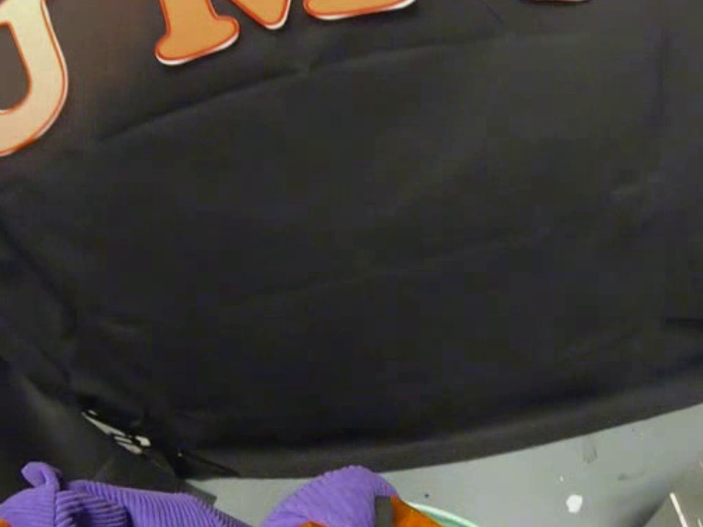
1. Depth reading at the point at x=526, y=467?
around 106.8 cm
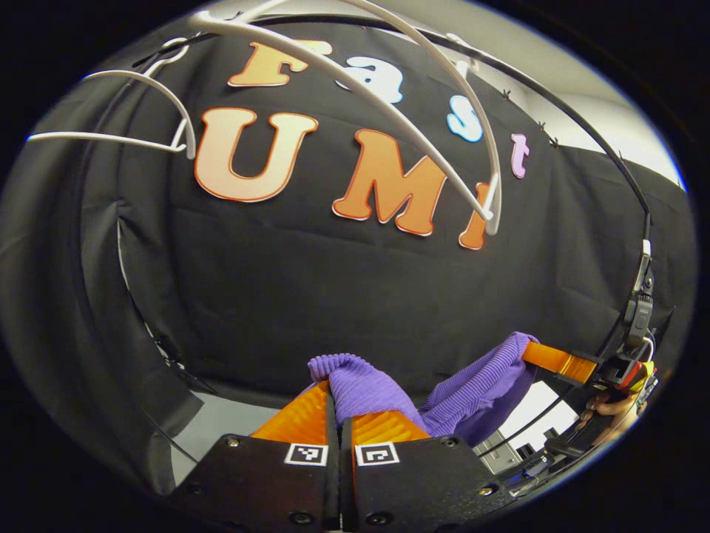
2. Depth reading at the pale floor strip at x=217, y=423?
around 72.8 cm
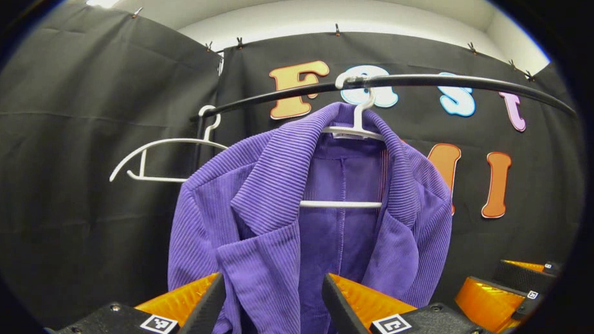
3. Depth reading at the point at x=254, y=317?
around 16.1 cm
